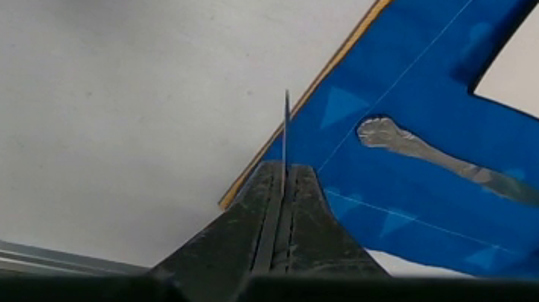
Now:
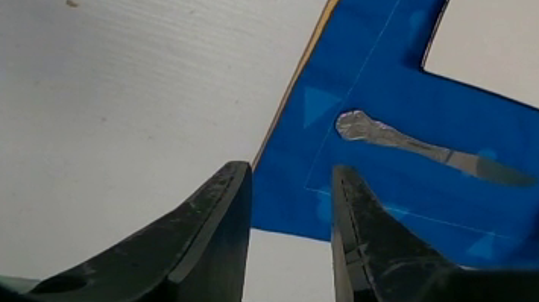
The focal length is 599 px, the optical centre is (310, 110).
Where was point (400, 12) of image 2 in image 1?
[461, 21]
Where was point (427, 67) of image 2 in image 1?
[477, 91]
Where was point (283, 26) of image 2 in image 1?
[319, 18]
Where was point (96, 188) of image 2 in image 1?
[73, 162]
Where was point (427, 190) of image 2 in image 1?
[441, 201]
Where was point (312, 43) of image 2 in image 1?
[350, 41]
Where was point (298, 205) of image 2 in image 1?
hidden
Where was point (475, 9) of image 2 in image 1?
out of view
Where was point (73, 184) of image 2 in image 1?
[47, 155]
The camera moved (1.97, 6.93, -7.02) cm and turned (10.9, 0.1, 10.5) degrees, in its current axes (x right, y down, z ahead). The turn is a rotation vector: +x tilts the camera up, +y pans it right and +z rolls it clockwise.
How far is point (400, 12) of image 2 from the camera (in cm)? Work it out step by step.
Same point in image 1: (461, 21)
Lens distortion: small
Corrected for the turn = (461, 21) rotated by (-10.9, -0.1, -10.5) degrees = (450, 109)
Parallax in y = 109 - 12 = 97 px
Pixels from centre = 109 - 110 = -1 px
Depth = (focal length * move down - pixels from centre * move ahead) / parallax = (599 * 6.93 - (-1) * (-7.02)) / 97 = (4151.07 - 7.02) / 97 = 4144.05 / 97 = 42.7 cm
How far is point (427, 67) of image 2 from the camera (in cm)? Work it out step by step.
Same point in image 1: (477, 91)
Lens distortion: small
Corrected for the turn = (477, 91) rotated by (-10.9, -0.1, -10.5) degrees = (481, 175)
Parallax in y = 175 - 67 = 108 px
Pixels from centre = 175 - 110 = 65 px
Depth = (focal length * move down - pixels from centre * move ahead) / parallax = (599 * 6.93 - 65 * (-7.02)) / 108 = (4151.07 - (-456.3)) / 108 = 4607.37 / 108 = 42.7 cm
